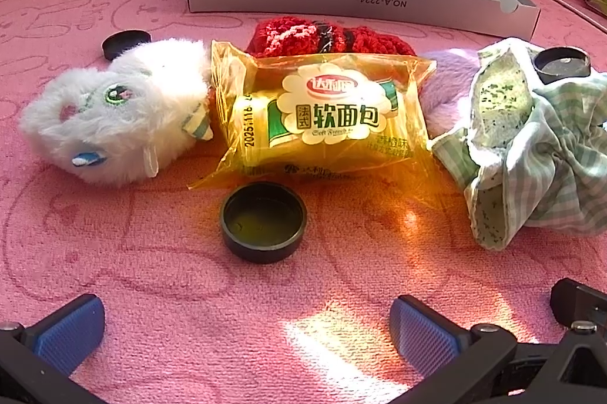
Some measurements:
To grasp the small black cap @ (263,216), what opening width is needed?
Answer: 3.3 cm
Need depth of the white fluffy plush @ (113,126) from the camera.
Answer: 16.5 cm
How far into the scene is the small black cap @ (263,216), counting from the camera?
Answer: 17.4 cm
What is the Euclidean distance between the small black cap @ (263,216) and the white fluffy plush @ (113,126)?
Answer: 6.9 cm
